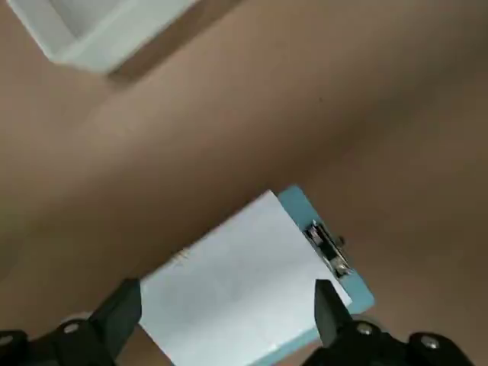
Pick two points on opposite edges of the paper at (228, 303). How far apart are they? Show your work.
Physical size ≈ 29.7 cm
Opposite edges: (163, 350), (310, 246)
Size in the image = √((310 - 163)² + (350 - 246)²) = 180 px
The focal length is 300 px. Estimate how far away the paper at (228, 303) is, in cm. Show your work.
Distance from the camera = focal length · physical size / size in the image = 300 · 29.7 / 180 = 49.5 cm
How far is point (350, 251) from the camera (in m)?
0.445
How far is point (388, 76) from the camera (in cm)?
41.2
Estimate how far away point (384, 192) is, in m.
0.431
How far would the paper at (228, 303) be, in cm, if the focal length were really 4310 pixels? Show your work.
Distance from the camera = focal length · physical size / size in the image = 4310 · 29.7 / 180 = 711.1 cm
